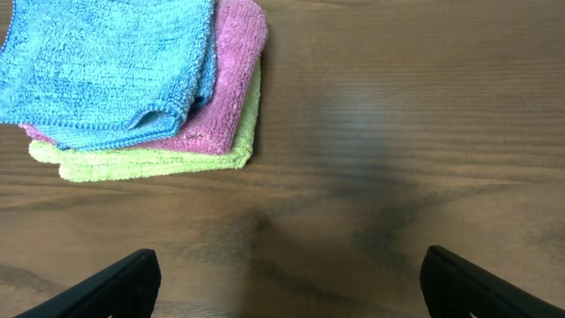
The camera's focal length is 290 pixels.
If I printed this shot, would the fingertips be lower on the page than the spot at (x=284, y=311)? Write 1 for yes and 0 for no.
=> 0
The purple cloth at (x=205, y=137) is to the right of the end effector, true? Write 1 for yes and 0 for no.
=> 0
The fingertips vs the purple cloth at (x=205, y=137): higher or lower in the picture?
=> lower
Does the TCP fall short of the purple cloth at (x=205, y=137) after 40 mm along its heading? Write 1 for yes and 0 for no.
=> 1
